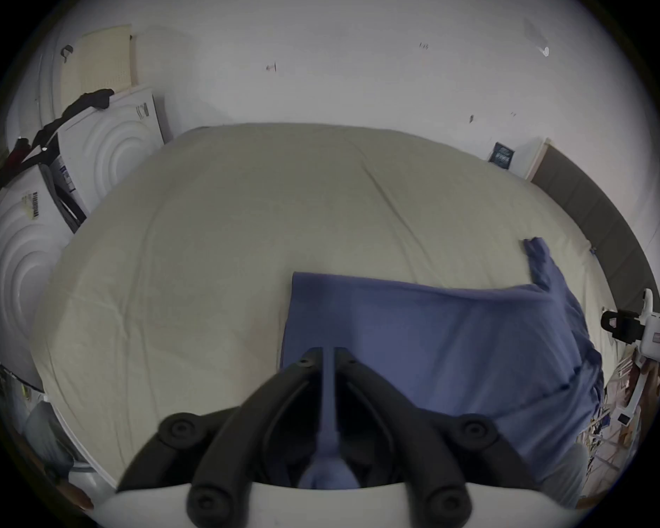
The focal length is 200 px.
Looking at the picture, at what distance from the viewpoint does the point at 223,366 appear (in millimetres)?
151

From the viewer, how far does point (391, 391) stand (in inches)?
2.54

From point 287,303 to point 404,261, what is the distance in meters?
0.15

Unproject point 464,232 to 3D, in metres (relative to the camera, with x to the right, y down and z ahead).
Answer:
(0.221, -0.052, 0.279)

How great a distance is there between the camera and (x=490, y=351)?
0.17 metres

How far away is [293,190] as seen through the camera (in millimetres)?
307

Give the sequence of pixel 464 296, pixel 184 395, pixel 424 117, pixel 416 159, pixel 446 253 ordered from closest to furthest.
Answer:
1. pixel 184 395
2. pixel 464 296
3. pixel 446 253
4. pixel 416 159
5. pixel 424 117

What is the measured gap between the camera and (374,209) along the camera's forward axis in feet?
0.95

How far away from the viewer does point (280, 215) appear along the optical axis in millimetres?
269

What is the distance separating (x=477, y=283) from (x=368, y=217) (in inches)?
7.09

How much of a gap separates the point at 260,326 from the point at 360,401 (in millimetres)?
138

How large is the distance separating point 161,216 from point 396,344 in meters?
0.40

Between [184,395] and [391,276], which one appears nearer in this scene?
[184,395]

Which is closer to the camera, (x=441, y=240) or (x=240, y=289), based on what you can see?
(x=240, y=289)

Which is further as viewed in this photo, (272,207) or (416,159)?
(416,159)

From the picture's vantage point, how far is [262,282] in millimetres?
206

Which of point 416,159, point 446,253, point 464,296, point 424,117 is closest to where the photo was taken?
point 464,296

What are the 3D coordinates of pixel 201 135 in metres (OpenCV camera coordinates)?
(-0.476, -0.479, 0.539)

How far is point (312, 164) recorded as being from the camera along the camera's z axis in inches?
14.41

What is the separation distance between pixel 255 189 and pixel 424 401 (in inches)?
14.39

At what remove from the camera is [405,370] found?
5.99 inches

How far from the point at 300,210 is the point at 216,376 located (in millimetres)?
231

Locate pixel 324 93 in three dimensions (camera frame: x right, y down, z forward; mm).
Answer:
(-24, -733, 656)
